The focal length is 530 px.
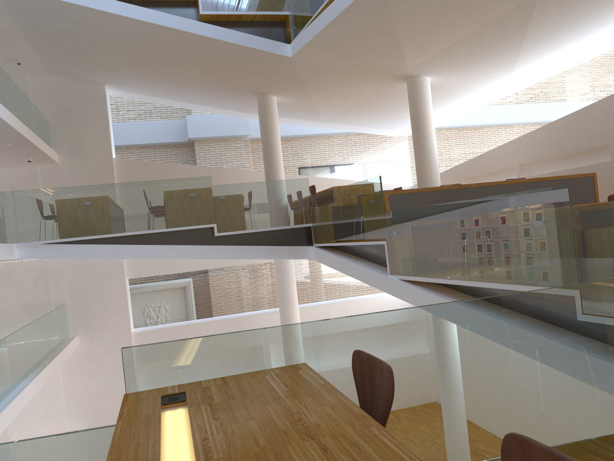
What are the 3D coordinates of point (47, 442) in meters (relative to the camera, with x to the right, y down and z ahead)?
(-1.06, 0.87, 2.17)

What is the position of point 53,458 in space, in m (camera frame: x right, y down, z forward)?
(-1.04, 0.93, 2.18)

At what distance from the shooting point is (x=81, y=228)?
7997mm

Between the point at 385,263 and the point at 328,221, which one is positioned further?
the point at 328,221

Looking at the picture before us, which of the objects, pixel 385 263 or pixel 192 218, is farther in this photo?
pixel 192 218

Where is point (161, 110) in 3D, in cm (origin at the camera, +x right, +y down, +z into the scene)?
(-354, -291, 1293)

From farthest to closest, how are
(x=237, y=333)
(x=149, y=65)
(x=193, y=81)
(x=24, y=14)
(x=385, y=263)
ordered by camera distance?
(x=193, y=81)
(x=149, y=65)
(x=24, y=14)
(x=385, y=263)
(x=237, y=333)

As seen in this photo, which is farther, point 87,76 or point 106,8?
point 87,76

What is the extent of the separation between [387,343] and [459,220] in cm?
294

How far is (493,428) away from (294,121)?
39.1 feet

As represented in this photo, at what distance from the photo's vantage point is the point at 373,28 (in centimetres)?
751

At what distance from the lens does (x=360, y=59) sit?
8944mm

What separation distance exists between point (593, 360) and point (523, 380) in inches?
15.6

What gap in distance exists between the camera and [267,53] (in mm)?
8941

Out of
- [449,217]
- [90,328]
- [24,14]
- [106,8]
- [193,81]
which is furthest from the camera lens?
[90,328]

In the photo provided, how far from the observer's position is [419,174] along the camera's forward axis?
9915mm

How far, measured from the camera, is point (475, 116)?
37.5ft

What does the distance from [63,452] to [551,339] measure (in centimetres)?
227

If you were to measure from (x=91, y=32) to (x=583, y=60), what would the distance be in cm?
816

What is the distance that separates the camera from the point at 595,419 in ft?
8.66

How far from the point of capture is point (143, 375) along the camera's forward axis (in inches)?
88.5

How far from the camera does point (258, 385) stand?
2.06 m

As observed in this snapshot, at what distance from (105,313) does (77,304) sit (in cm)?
65
